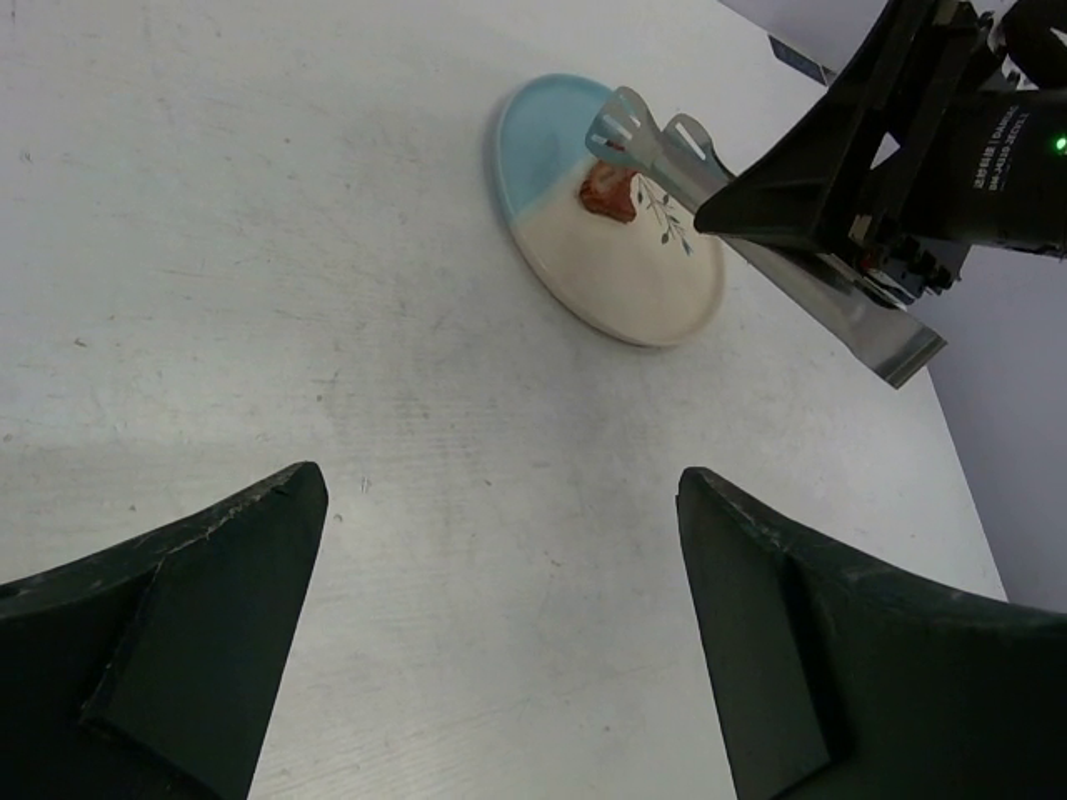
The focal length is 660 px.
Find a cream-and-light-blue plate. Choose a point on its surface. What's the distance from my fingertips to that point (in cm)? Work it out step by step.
Where the fingertips would meet: at (497, 480), depth ≈ 14.9 cm
Cream-and-light-blue plate: at (642, 279), depth ≈ 45.2 cm
Ahead = object depth - fingertip depth = 45.2 - 14.9 = 30.3 cm
Right of the fingertips ≈ 8.9 cm
Down from the fingertips ≈ -10.4 cm
Distance = sqrt(ahead^2 + right^2 + down^2) = sqrt(30.3^2 + 8.9^2 + (-10.4)^2) = 33.2 cm
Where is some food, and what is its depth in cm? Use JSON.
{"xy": [606, 187], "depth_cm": 44.3}
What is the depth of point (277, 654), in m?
0.123
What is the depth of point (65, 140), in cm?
27.1
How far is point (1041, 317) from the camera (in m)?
0.654
